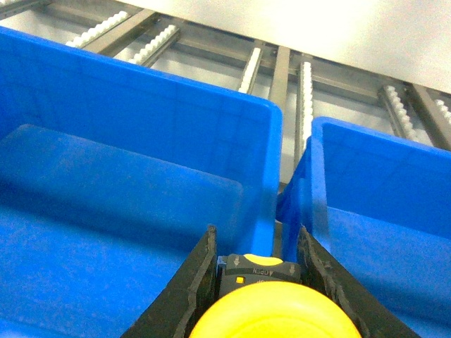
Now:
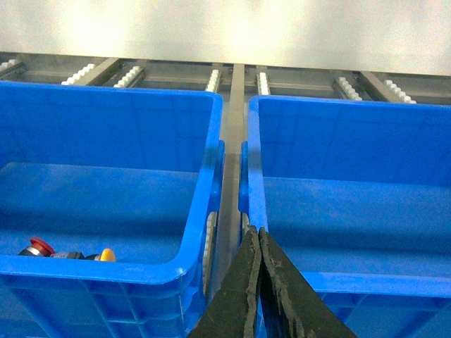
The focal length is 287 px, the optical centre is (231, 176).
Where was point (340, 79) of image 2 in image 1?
[389, 88]
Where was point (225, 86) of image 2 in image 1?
[264, 69]
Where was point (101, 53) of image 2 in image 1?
[135, 2]
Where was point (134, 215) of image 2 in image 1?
[154, 218]
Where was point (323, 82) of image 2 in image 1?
[369, 87]
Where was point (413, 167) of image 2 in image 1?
out of view
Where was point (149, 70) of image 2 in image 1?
[184, 31]
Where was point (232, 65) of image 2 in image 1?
[277, 47]
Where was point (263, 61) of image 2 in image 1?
[311, 50]
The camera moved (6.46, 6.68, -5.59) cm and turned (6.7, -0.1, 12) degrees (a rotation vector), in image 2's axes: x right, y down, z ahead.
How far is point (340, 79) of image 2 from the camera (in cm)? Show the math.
In image 1: (389, 88)
Lens distortion: small
Without the rotation = (389, 88) rotated by (-6.7, 0.1, -12) degrees = (367, 94)
Shift in x = 367 - 340 = 27 px
Pixels from centre = 367 - 231 = 136 px
Depth = (focal length × move right - pixels from centre × move ahead) / shift = (287 × 6.46 - 136 × (-5.59)) / 27 = (1854.02 - (-760.24)) / 27 = 2614.26 / 27 = 96.8 cm
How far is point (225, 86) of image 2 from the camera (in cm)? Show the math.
In image 1: (264, 69)
Lens distortion: small
Without the rotation = (264, 69) rotated by (-6.7, 0.1, -12) degrees = (245, 101)
Shift in x = 245 - 225 = 20 px
Pixels from centre = 245 - 231 = 14 px
Depth = (focal length × move right - pixels from centre × move ahead) / shift = (287 × 6.46 - 14 × (-5.59)) / 20 = (1854.02 - (-78.26)) / 20 = 1932.28 / 20 = 96.6 cm
